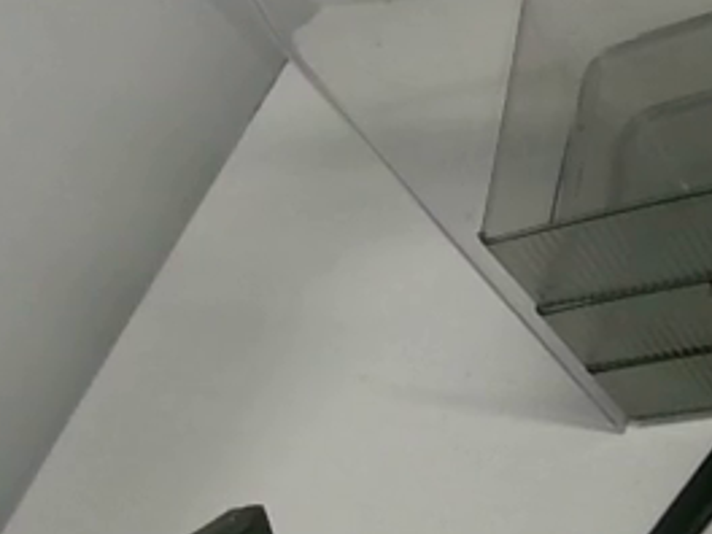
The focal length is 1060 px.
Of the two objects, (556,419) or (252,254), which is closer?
(556,419)

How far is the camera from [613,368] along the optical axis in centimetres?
50.0

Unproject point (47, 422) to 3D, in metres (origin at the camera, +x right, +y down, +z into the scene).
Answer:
(-0.269, 0.139, 0.987)

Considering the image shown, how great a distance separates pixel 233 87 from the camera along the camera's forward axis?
113.7 centimetres

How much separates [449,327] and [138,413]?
269 millimetres

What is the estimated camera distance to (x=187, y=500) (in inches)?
28.36

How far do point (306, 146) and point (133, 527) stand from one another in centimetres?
33.9

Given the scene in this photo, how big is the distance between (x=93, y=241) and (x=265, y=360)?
1.070 ft

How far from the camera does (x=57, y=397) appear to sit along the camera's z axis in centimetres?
99.6

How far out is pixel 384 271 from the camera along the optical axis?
2.432 feet

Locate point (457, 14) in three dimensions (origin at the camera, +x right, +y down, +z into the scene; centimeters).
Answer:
(4.5, -11.0, 47.6)

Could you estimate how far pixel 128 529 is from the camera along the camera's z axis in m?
0.738

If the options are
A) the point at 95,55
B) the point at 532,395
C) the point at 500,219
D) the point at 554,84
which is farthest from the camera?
the point at 95,55

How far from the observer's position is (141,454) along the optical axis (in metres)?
0.780

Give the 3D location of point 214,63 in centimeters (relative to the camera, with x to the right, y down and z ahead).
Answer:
(-13.6, -20.1, 112.1)

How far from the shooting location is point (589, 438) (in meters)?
0.550

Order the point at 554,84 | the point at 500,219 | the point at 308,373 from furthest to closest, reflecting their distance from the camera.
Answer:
the point at 308,373 → the point at 554,84 → the point at 500,219

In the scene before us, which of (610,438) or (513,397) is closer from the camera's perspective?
(610,438)

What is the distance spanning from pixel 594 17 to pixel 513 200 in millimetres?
131

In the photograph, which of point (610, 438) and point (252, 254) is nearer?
point (610, 438)

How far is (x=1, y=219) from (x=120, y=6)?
0.759ft

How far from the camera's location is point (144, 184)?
1.061 metres

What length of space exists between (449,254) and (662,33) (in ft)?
0.741
